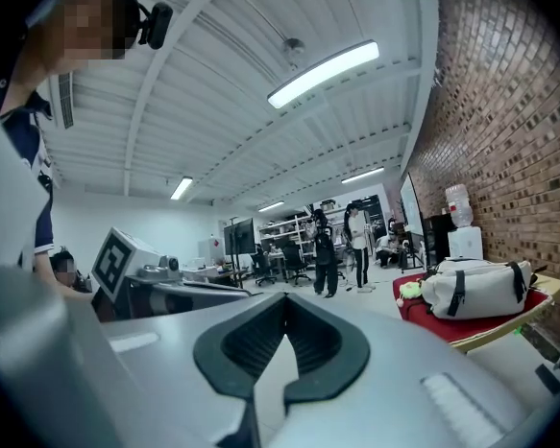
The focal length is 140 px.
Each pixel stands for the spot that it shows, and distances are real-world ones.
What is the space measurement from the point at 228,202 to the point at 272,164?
2.61 meters

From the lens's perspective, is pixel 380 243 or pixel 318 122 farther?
pixel 380 243

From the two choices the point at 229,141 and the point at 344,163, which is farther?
the point at 344,163

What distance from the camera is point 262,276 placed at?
436.3cm

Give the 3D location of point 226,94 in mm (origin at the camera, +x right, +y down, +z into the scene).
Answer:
(-697, -1624, 1396)

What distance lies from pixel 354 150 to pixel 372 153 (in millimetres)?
962

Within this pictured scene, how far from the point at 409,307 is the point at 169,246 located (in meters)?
4.60

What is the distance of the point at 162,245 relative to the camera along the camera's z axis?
127.84 inches

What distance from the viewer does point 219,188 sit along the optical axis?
13.248 ft

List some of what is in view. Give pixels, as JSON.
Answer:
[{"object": "bag", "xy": [479, 287]}]

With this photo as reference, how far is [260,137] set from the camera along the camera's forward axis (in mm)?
2144

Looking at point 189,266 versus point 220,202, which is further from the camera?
point 220,202

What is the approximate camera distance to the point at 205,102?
1.43m

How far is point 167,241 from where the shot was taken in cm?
337.4

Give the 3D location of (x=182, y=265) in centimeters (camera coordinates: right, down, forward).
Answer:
(-268.2, 113.8, 352.3)

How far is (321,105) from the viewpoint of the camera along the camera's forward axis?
1525mm

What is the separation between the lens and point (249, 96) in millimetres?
1490

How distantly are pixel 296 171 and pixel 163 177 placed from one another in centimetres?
325.9
